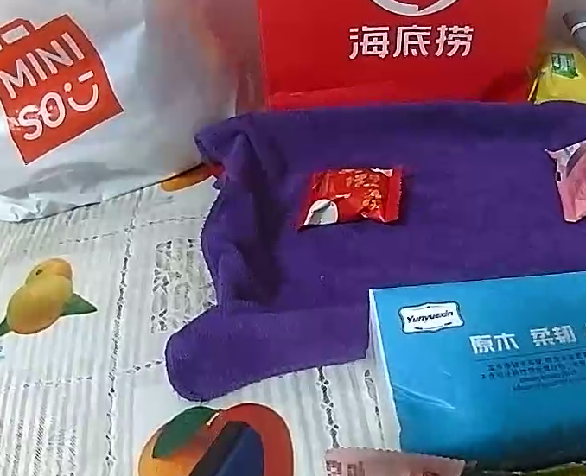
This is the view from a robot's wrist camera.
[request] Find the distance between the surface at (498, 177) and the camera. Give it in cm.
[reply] Depth: 38.2cm.
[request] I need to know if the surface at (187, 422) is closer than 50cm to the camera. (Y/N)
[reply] Y
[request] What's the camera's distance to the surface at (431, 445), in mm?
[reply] It's 188mm away.
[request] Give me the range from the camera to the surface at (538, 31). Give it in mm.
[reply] 374mm or so.
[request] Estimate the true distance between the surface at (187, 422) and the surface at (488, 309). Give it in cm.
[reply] Somewhere around 16.4cm.
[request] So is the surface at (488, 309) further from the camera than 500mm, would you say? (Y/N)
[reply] N
